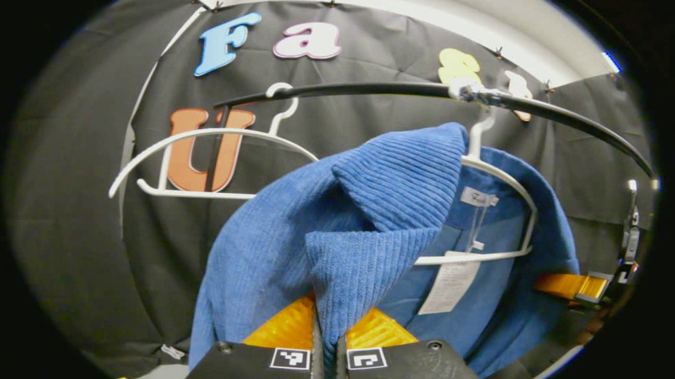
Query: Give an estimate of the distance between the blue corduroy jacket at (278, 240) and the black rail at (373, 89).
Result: Estimated: 0.190 metres.
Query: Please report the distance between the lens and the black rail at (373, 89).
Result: Somewhere near 0.206 metres.
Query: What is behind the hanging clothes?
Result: Black fabric with colourful letters on it
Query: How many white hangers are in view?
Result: Two
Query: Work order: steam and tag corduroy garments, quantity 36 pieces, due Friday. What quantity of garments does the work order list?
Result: 36 pieces
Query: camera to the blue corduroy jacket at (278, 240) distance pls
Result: It's roughly 0.130 metres from the lens.
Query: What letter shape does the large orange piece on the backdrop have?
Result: A letter U
